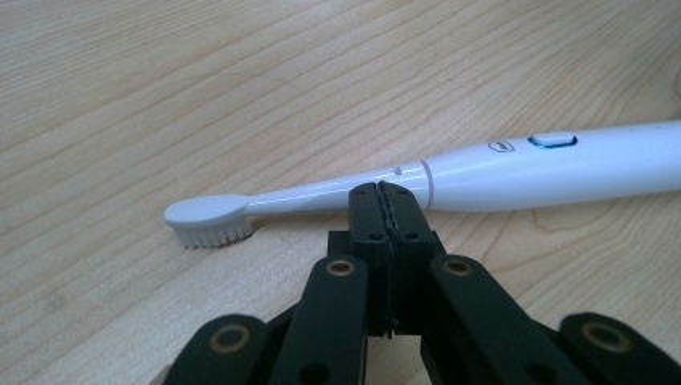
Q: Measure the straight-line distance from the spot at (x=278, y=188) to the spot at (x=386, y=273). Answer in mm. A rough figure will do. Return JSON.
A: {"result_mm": 61}
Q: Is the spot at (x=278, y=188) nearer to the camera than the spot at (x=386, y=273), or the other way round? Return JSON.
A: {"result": "spot at (x=386, y=273)"}
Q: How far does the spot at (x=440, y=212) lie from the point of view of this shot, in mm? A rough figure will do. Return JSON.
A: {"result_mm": 124}
